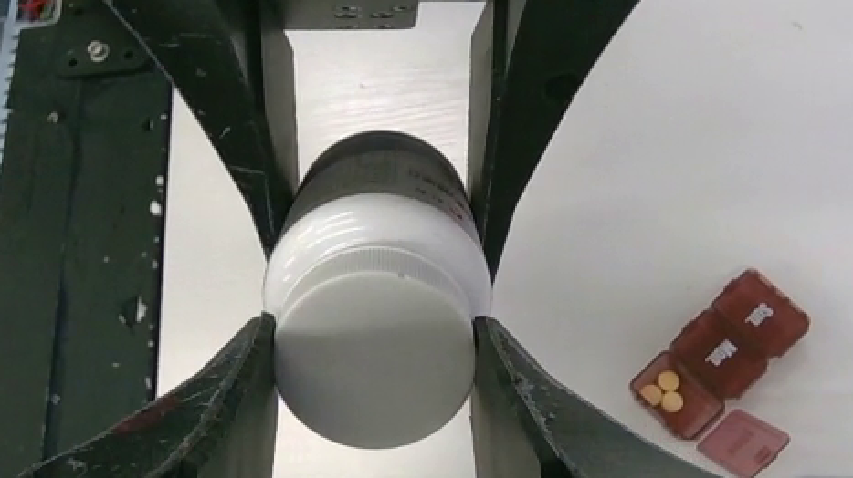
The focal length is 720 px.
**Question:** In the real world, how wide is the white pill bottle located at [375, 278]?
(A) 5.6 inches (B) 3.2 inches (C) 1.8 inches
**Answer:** C

